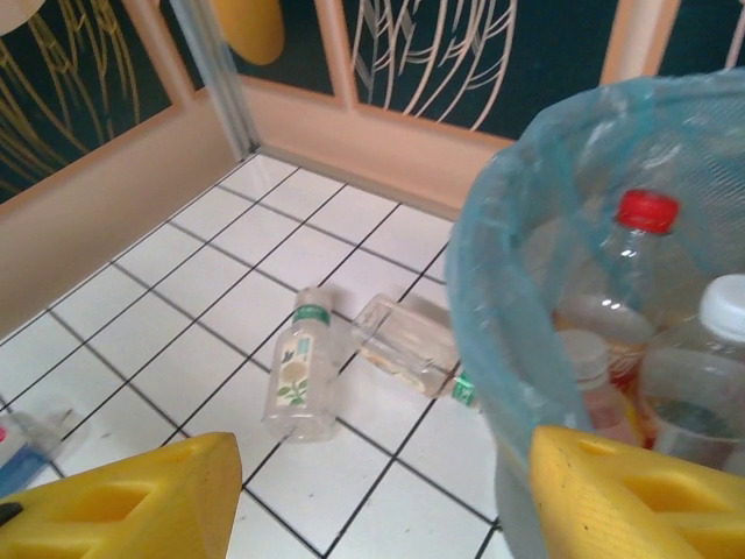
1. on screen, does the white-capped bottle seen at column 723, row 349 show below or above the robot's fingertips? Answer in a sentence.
The white-capped bottle seen at column 723, row 349 appears above the robot's fingertips in the shot.
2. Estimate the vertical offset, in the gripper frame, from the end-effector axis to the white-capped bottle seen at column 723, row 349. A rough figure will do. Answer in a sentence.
The gripper's vertical error to the white-capped bottle seen at column 723, row 349, expressed in its own frame, is 6 centimeters down.
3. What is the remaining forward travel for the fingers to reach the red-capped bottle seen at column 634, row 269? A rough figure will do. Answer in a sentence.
Counting only the direction the gripper points, the red-capped bottle seen at column 634, row 269 is ahead of the jaw tips by 20 centimeters.
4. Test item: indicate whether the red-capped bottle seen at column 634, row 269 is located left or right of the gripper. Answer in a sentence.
To line up with the red-capped bottle seen at column 634, row 269, the gripper must shift right.
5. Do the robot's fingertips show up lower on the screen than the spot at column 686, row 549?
No.
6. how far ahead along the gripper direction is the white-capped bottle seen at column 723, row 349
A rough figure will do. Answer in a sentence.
In the pointing direction, the distance still to close between the jaws and the white-capped bottle seen at column 723, row 349 is 12 centimeters.
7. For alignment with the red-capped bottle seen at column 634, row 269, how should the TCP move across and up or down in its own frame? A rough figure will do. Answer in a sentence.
The in-plane displacement from the gripper axis to the red-capped bottle seen at column 634, row 269 amounts to 17 centimeters right and 5 centimeters down.
